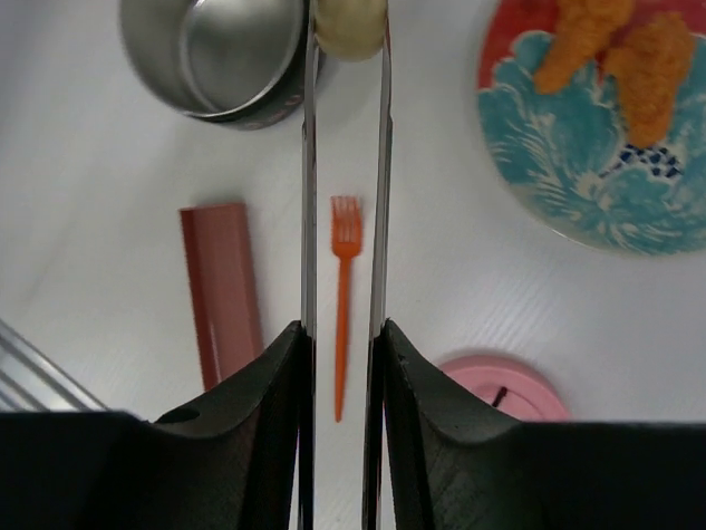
> Point (132, 221) closer than point (693, 345)?
nope
> In this photo, does point (427, 135) lie less than 50 cm from the point the shot was taken from?
yep
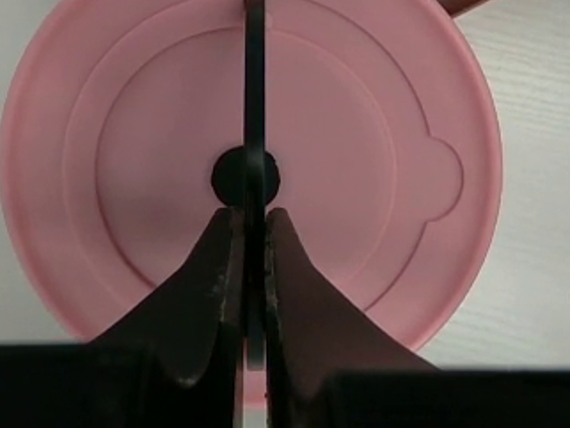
> Point (205, 286) closer than point (277, 11)?
yep
> In this photo, does point (89, 324) lie less than 40 cm from the point the shot was taken from?
yep
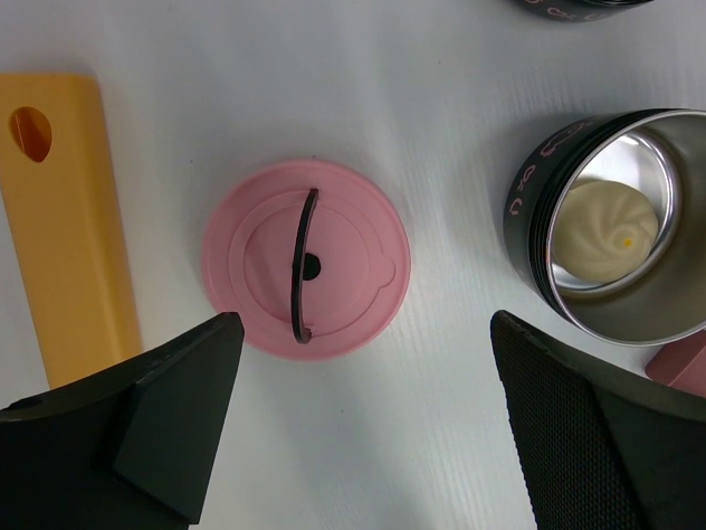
> Point (178, 140) closer than point (680, 509)?
nope
> In this photo, does point (27, 56) lie less than 10 cm from the point the shot was taken from?
nope
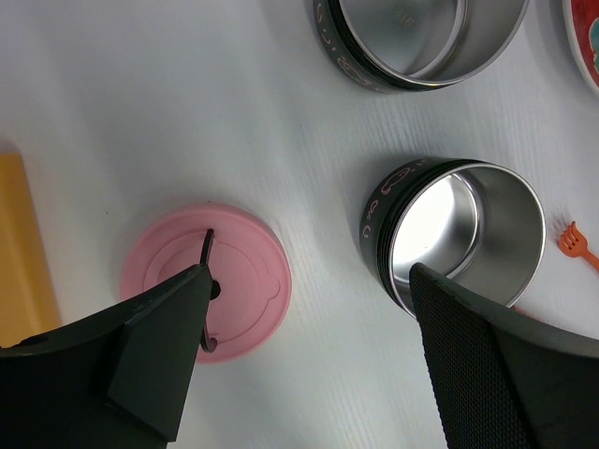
> Point (91, 247) closer than point (569, 198)?
yep
> In this photo, does point (182, 350) lie less than 20 cm from the point the shot was taken from?
yep
